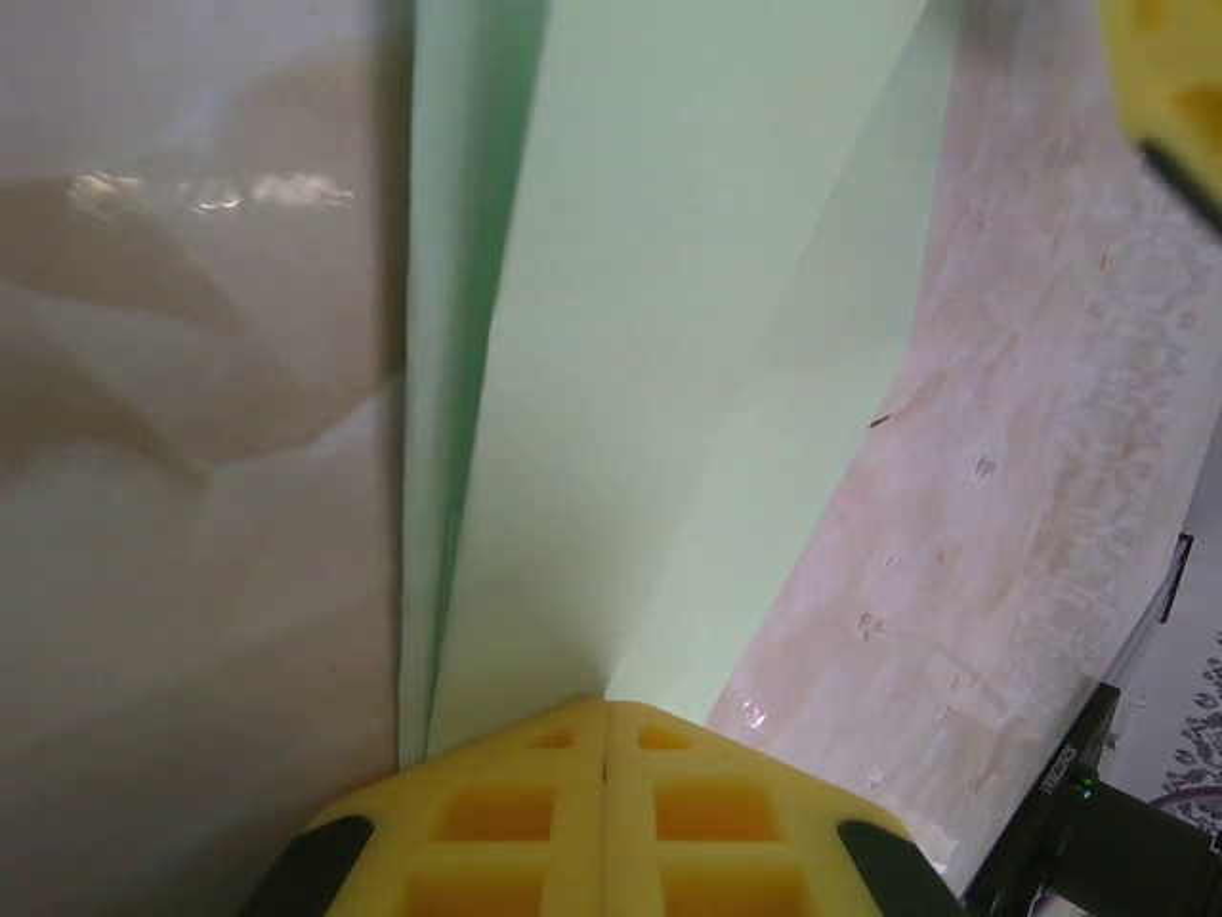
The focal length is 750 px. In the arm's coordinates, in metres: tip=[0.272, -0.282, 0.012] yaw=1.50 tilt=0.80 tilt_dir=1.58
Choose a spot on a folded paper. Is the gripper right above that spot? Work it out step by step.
Folded paper: pixel (669, 383)
Where the gripper would land: (596, 733)
Offset right in the picture ≈ 0.010 m
Offset up in the picture ≈ 0.044 m
Picture right, in the arm's axes = (cos(yaw), sin(yaw)) = (cos(1.50), sin(1.50)) = (0.071, 0.997)
Picture up, in the arm's axes = (-sin(yaw), cos(yaw)) = (-0.997, 0.071)
Move = offset right × picture right + offset up × picture up = 0.010 × (0.071, 0.997) + 0.044 × (-0.997, 0.071) = (-0.043, 0.013) m
New position = tip + move = (0.272, -0.282) + (-0.043, 0.013) = (0.229, -0.269) m
Length of the move = √((-0.043)² + 0.013²) = 0.045 m
Lined up (within 0.02 m)? 0.045 ≥ 0.02, so no
